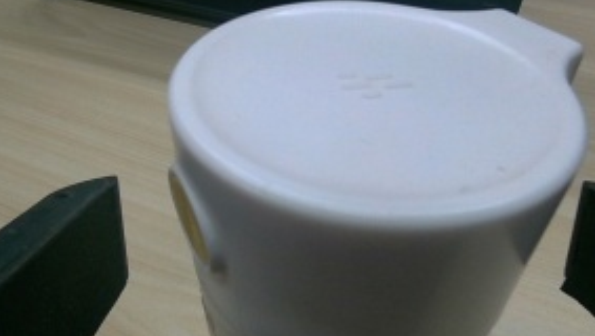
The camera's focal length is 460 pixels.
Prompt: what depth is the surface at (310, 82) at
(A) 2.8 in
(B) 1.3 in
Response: A

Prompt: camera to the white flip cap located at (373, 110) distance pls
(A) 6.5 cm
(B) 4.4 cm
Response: A

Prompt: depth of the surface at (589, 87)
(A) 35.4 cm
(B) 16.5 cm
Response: A

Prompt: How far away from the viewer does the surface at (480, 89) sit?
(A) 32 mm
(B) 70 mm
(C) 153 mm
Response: B

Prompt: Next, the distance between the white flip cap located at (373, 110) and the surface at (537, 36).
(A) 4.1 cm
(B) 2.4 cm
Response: A

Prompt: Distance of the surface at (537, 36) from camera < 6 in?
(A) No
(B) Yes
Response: B

